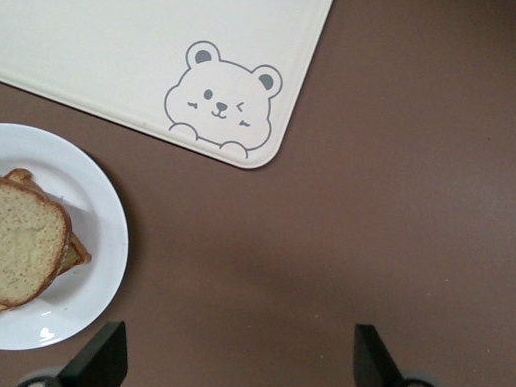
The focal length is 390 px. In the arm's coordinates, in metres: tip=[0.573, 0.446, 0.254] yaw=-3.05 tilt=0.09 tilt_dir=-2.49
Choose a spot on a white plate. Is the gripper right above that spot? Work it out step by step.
White plate: pixel (79, 295)
Where the gripper would land: (238, 231)
Gap right in the image ≈ -0.167 m
Gap up in the image ≈ -0.060 m
Image right, in the arm's axes = (cos(yaw), sin(yaw)) = (cos(-3.05), sin(-3.05)) = (-0.996, -0.091)
Image up, in the arm's axes = (-sin(yaw), cos(yaw)) = (0.091, -0.996)
Move = gap right × image right + gap up × image up = -0.167 × (-0.996, -0.091) + (-0.060) × (0.091, -0.996) = (0.161, 0.075) m
Goal = tip + move = (0.573, 0.446) + (0.161, 0.075) = (0.734, 0.521) m
Length of the move = √(0.161² + 0.075²) = 0.178 m
Lined up (within 0.02 m)? 0.178 ≥ 0.02, so no
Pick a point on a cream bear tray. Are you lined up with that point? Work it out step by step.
Cream bear tray: pixel (185, 48)
Where the gripper would land: (238, 231)
Gap right in the image ≈ -0.051 m
Gap up in the image ≈ 0.196 m
Image right, in the arm's axes = (cos(yaw), sin(yaw)) = (cos(-3.05), sin(-3.05)) = (-0.996, -0.091)
Image up, in the arm's axes = (-sin(yaw), cos(yaw)) = (0.091, -0.996)
Move = gap right × image right + gap up × image up = -0.051 × (-0.996, -0.091) + 0.196 × (0.091, -0.996) = (0.069, -0.191) m
Goal = tip + move = (0.573, 0.446) + (0.069, -0.191) = (0.642, 0.255) m
Length of the move = √(0.069² + (-0.191)²) = 0.203 m
Lined up (within 0.02 m)? 0.203 ≥ 0.02, so no
